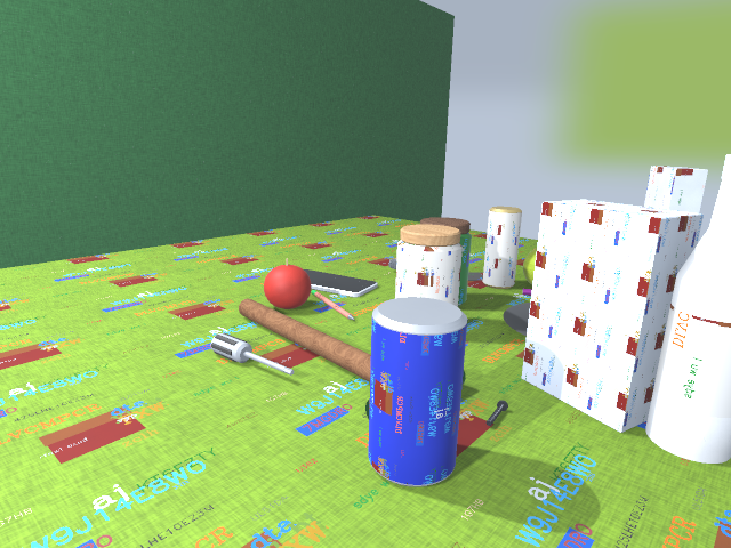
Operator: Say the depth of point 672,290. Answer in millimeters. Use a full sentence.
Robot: The estimated depth of point 672,290 from the camera is 390mm.
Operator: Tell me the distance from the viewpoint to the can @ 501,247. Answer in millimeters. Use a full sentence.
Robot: The z-distance from the camera to the can @ 501,247 is 784mm.
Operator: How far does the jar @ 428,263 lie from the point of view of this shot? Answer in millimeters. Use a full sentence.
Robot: The jar @ 428,263 has a depth from the camera of 565mm.
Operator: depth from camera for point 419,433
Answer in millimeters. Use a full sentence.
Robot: Relative to the camera, point 419,433 sits at a depth of 320mm.
